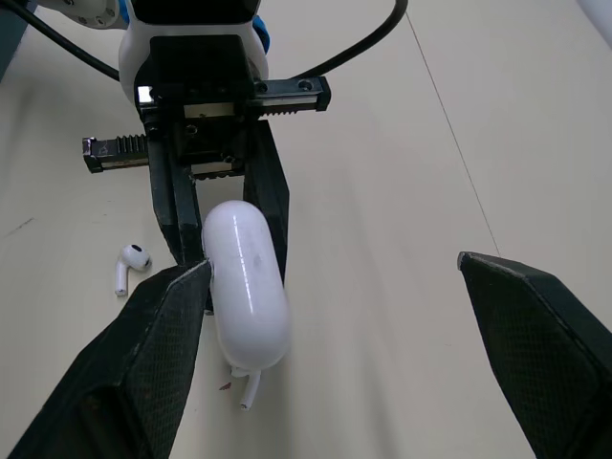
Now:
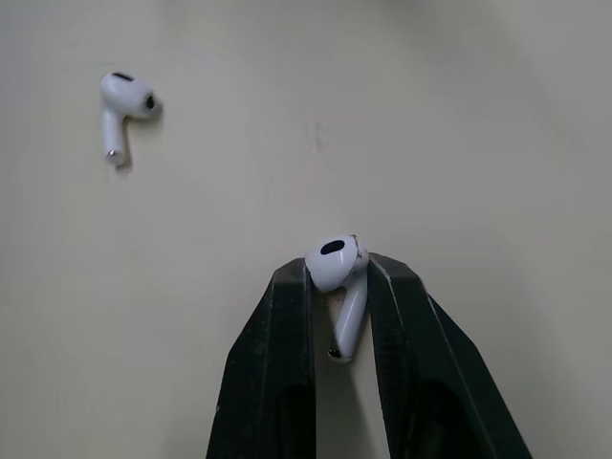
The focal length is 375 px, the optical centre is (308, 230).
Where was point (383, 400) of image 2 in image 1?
on the gripper
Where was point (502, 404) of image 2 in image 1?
on the gripper
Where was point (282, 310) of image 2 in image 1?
on the gripper
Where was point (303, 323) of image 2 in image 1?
on the gripper
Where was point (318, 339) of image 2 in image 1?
on the gripper
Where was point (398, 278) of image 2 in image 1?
on the gripper
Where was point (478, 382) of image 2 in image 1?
on the gripper
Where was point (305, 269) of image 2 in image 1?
on the gripper
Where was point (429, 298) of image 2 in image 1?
on the gripper
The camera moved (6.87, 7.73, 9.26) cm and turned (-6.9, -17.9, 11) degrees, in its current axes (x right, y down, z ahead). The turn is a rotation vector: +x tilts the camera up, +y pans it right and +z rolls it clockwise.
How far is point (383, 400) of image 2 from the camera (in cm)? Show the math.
Match in image 1: it moves with the camera, so can't triangulate
Depth ≈ 7.4 cm
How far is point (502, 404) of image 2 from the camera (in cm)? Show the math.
Match in image 1: it moves with the camera, so can't triangulate
Depth ≈ 5.8 cm
